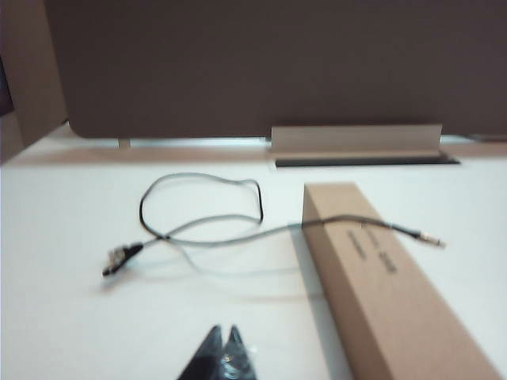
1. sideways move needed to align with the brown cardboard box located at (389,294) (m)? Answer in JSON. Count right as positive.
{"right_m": 0.105}
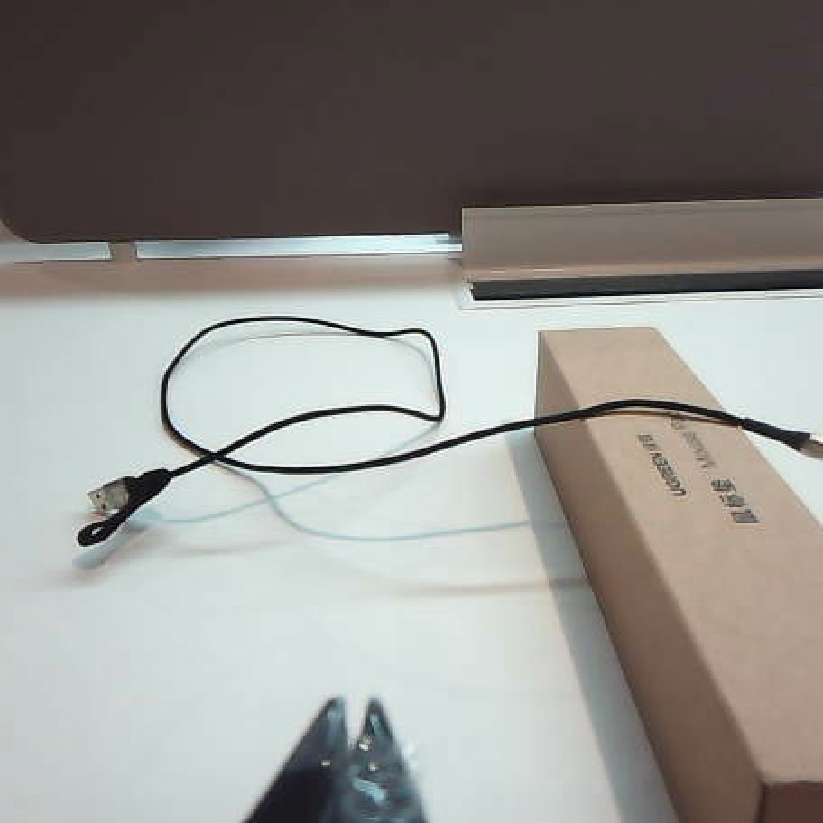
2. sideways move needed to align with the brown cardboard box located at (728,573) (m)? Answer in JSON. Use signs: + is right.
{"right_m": 0.103}
